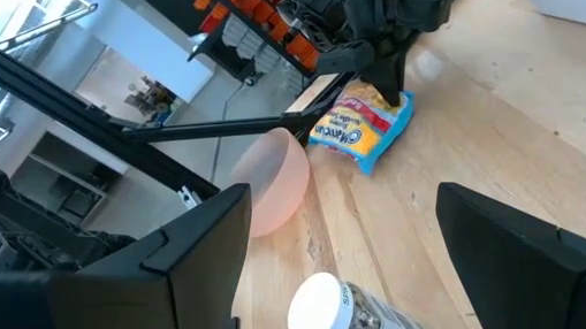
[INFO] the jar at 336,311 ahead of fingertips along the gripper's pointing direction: 0.068 m
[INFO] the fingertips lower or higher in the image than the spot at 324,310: higher
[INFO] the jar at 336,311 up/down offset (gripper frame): down by 0.115 m
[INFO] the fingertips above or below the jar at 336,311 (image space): above
